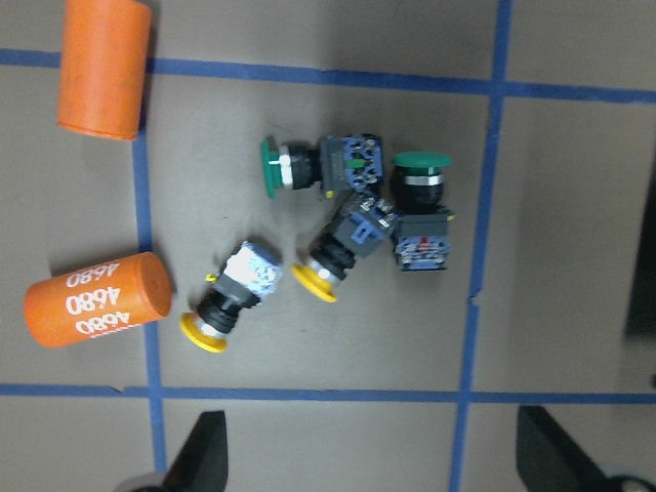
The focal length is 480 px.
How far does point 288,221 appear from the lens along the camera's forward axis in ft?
1.094

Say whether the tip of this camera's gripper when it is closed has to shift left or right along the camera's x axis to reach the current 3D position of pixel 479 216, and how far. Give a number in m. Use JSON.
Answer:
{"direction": "right", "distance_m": 0.092}

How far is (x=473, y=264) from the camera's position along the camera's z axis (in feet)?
1.129

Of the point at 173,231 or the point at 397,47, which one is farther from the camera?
the point at 173,231

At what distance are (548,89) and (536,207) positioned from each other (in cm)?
7.9

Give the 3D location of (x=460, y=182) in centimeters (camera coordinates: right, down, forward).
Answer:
(9.0, -4.5, 32.9)

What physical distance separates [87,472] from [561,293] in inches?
15.54

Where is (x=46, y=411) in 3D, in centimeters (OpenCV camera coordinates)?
(-21.9, 12.6, 36.5)

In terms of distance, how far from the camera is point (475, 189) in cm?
33.1

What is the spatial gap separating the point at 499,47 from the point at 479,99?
0.035 meters

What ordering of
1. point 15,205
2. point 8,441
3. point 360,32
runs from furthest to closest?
point 8,441 → point 15,205 → point 360,32

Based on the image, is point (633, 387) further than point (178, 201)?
Yes

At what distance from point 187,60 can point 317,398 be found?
258mm

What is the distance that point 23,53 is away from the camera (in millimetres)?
303

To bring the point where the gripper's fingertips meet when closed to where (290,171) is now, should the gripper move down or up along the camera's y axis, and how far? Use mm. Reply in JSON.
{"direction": "up", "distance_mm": 108}

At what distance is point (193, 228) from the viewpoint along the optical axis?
0.335 m

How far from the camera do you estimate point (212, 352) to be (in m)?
0.356

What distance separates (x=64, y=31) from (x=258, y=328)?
236 mm

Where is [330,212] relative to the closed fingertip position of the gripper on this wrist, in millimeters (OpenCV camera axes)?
(-13, -82, 174)

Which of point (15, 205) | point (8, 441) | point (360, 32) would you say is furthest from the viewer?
point (8, 441)

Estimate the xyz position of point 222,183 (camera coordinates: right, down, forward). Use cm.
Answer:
(-7.4, -4.4, 32.8)

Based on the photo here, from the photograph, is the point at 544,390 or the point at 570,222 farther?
the point at 544,390

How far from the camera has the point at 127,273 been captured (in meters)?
0.310

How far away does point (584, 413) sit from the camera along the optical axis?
37.8 centimetres

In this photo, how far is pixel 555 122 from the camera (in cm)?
32.1

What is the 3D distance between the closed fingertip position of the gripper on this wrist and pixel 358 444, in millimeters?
237

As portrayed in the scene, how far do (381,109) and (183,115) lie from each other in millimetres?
132
